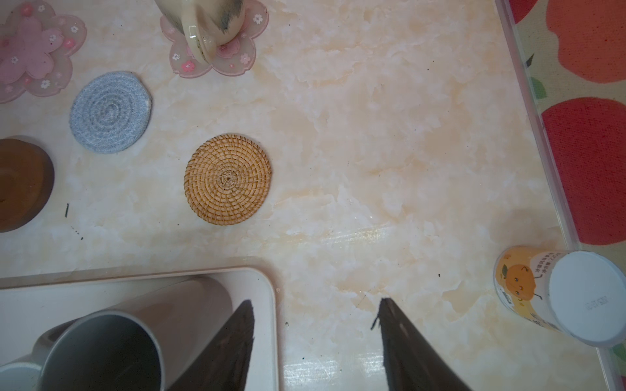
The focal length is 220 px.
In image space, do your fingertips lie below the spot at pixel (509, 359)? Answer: No.
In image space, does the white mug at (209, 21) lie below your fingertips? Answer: No.
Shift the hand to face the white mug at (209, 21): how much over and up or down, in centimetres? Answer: Adjust 11.7 cm to the left and 13.2 cm up.
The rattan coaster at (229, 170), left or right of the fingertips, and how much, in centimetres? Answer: Probably 10.5 cm to the left.
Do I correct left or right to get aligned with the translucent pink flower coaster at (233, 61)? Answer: For the translucent pink flower coaster at (233, 61), it's left.
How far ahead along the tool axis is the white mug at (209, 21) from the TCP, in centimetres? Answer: Approximately 24.3 cm.
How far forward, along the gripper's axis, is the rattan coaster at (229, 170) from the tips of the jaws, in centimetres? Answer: 19.4 cm ahead.
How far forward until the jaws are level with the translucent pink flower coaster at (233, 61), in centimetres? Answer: It's 28.7 cm.
